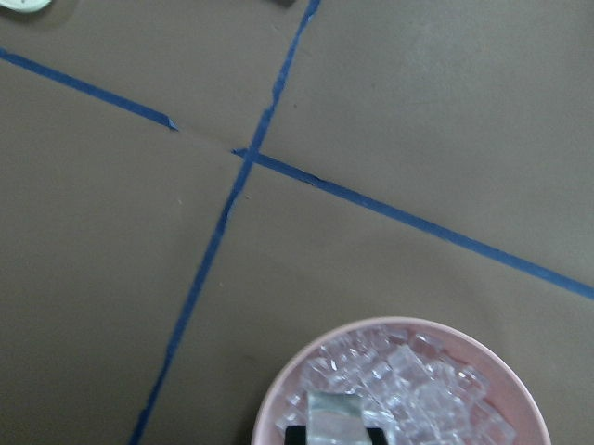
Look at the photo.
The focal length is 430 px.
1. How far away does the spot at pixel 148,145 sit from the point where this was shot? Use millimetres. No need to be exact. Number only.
407
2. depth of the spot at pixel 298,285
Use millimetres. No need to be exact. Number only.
393
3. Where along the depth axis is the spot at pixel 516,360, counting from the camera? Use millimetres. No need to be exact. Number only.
378
